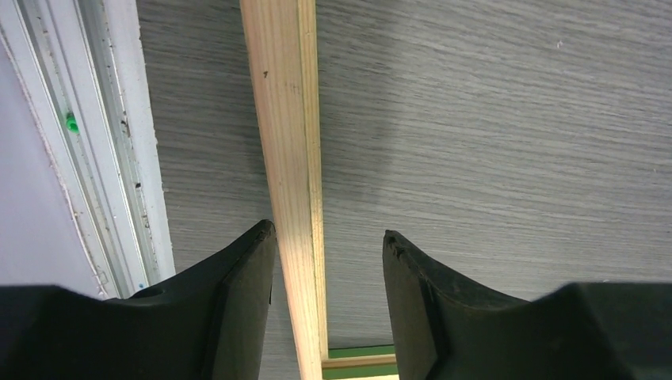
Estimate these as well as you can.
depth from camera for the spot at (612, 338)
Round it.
3cm
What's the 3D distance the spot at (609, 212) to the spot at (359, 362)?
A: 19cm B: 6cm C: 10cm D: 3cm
A
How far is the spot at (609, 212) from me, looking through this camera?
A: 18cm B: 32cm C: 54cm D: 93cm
A
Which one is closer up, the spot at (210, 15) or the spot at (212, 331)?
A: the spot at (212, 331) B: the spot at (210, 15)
A
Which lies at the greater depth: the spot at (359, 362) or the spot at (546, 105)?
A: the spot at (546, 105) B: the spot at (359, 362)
B
